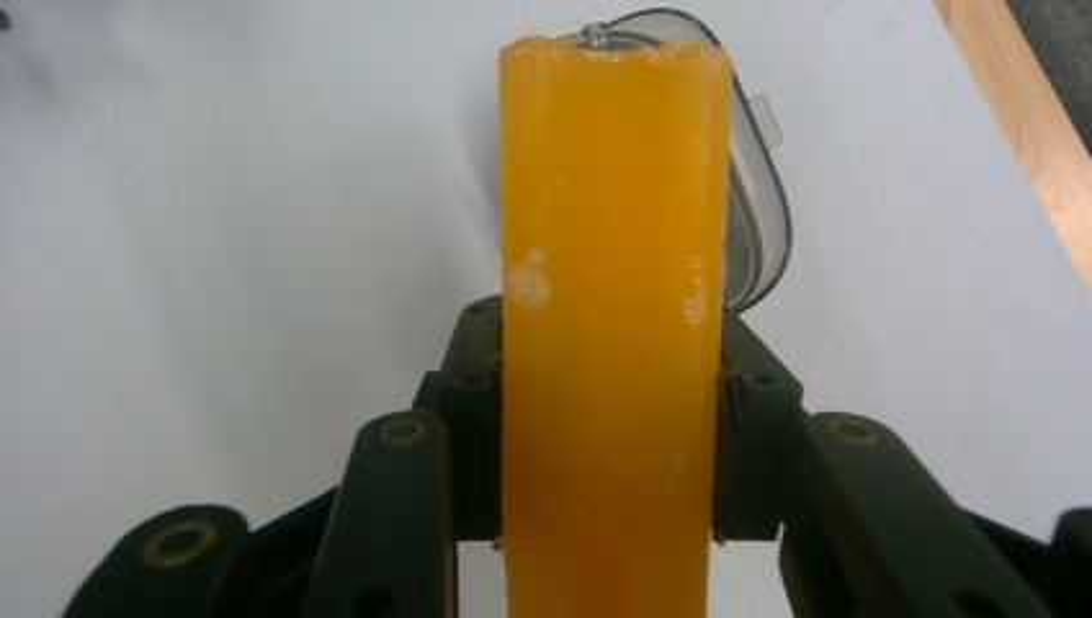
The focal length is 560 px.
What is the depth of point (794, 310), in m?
0.257
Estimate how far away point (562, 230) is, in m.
0.074
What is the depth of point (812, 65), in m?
0.275
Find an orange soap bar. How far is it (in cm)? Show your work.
Pixel: (616, 122)
Edges: (503, 328), (719, 328)
Size in the image = 719 - 503 = 216 px
Physical size ≈ 3.0 cm
Depth = focal length * physical size / size in the image = 560 * 3.0 / 216 = 7.8 cm
